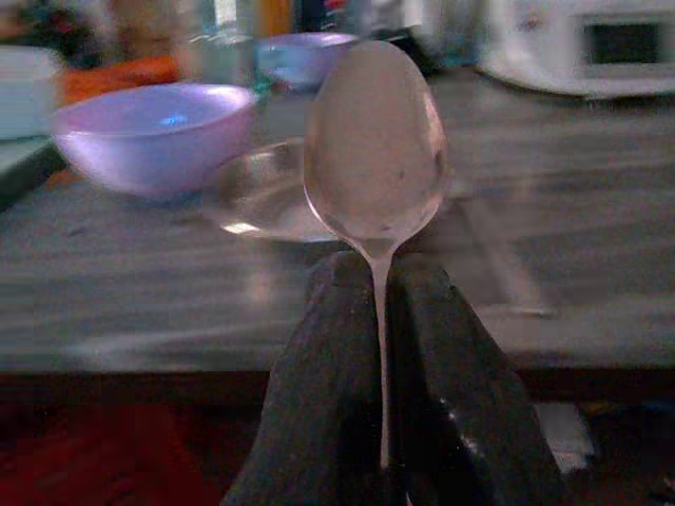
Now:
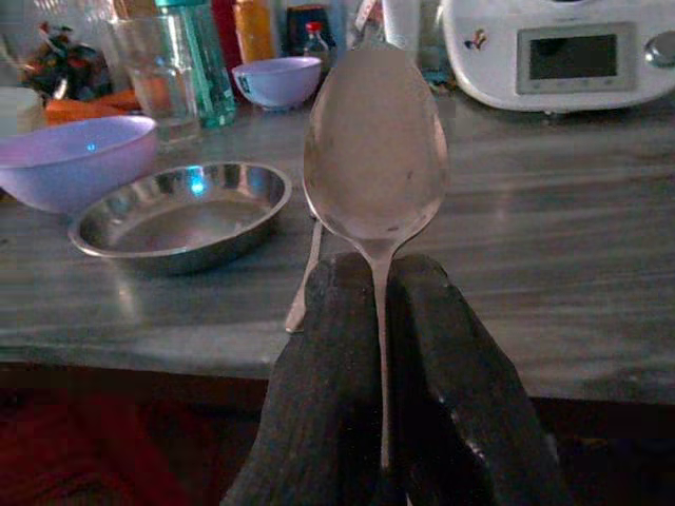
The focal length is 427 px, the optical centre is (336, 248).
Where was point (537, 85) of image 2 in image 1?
[597, 69]
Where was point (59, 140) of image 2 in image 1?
[122, 111]
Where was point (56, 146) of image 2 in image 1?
[120, 117]
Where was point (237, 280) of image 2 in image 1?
hidden
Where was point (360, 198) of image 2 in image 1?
moved
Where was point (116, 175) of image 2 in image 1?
[218, 150]
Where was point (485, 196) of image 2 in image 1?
[606, 176]
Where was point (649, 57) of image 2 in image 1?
out of view
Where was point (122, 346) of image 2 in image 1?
hidden
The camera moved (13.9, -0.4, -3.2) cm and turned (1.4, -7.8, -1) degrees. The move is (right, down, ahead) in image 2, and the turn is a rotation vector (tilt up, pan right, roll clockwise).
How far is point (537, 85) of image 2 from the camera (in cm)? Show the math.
Same point in image 1: (597, 69)
Lens distortion: small
With the camera's turn undone = (597, 69) rotated by (-1.4, 7.8, 1) degrees = (685, 69)
Disparity in x = 685 - 537 = 148 px
Pixels from centre = 685 - 336 = 349 px
Depth = (focal length · move right - pixels from centre · move ahead) / disparity = (427 · 13.9 - 349 · (-3.2)) / 148 = (5935.3 - (-1116.8)) / 148 = 7052.1 / 148 = 47.6 cm
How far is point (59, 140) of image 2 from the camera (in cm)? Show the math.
Same point in image 1: (122, 111)
Lens distortion: small
With the camera's turn undone = (122, 111) rotated by (-1.4, 7.8, 1) degrees = (194, 127)
Disparity in x = 194 - 59 = 135 px
Pixels from centre = 194 - 336 = -142 px
Depth = (focal length · move right - pixels from centre · move ahead) / disparity = (427 · 13.9 - (-142) · (-3.2)) / 135 = (5935.3 - 454.4) / 135 = 5480.9 / 135 = 40.6 cm
